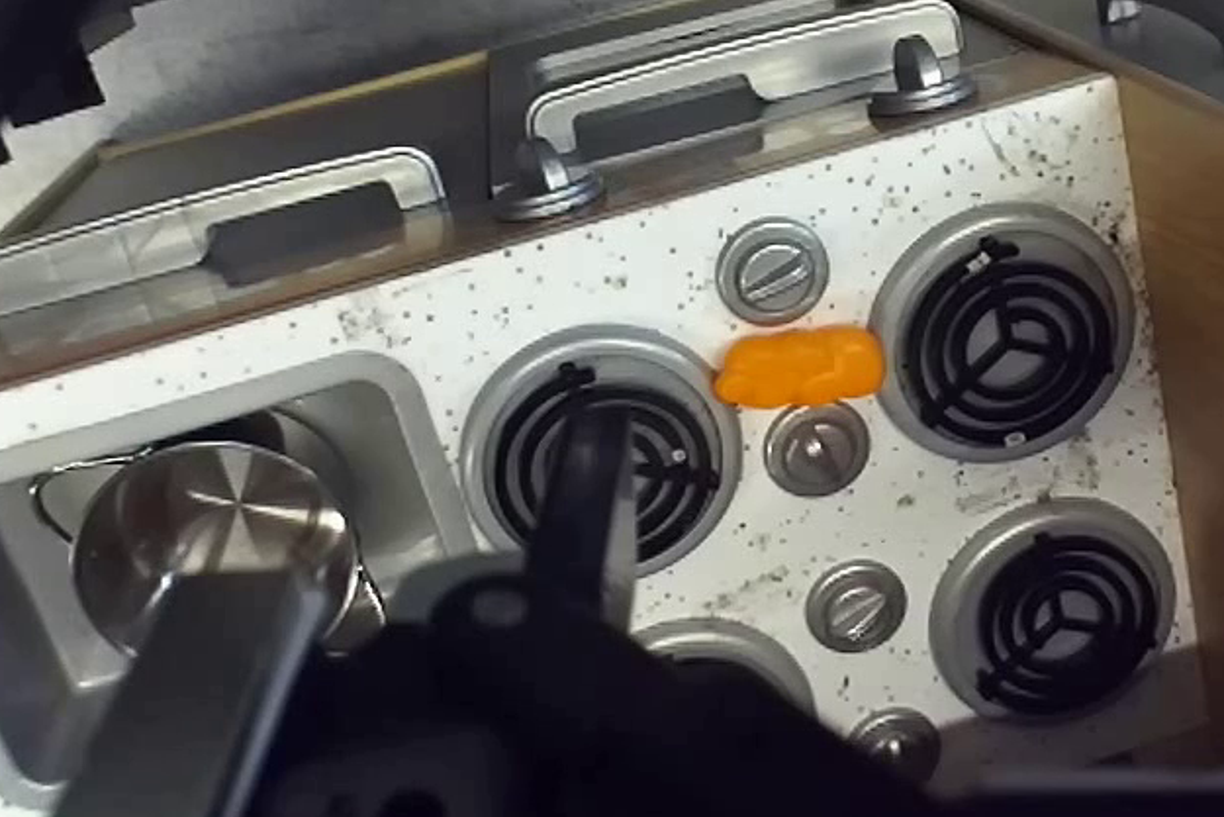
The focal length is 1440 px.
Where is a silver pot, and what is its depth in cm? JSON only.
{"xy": [216, 502], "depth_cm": 68.1}
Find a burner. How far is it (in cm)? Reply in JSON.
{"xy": [999, 306], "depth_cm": 66.7}
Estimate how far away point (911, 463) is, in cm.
70.5
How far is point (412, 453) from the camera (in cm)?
67.3
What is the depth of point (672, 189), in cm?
67.4
